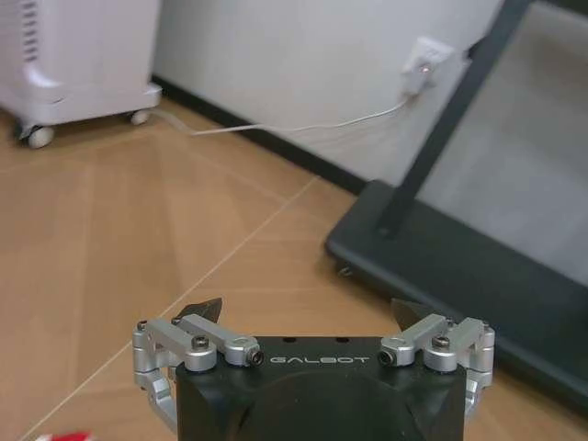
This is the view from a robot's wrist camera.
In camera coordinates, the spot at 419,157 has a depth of 661mm.
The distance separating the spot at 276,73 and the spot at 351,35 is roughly 228mm.
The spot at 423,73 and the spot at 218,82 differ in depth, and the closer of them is the spot at 423,73.
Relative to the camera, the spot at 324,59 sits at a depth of 943mm.
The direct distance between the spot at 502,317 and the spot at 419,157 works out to 320mm.
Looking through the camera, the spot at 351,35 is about 897mm away.
